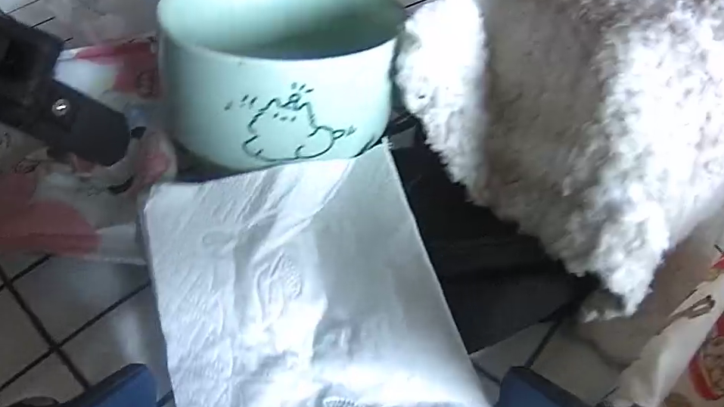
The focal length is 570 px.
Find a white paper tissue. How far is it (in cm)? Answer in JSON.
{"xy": [306, 330], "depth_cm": 15.8}
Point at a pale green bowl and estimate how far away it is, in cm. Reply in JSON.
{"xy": [275, 80], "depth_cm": 15.4}
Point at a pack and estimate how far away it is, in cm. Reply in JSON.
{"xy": [63, 194], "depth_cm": 17.1}
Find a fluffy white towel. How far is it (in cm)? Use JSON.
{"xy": [593, 118], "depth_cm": 15.2}
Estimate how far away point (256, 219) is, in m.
0.172
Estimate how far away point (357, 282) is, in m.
0.163
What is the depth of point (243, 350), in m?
0.153
